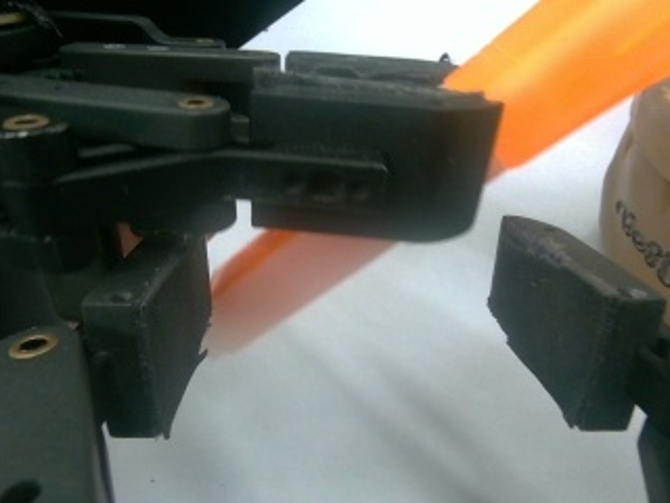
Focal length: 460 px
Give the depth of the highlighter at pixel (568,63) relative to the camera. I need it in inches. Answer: 2.5 in.
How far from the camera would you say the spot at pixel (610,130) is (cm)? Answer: 21.8 cm.
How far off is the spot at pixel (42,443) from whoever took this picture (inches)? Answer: 2.1 in.
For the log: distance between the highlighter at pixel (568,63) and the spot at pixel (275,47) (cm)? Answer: 40.1 cm.
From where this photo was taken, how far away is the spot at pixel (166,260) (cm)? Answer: 8.2 cm.
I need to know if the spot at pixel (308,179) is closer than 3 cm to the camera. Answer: No.
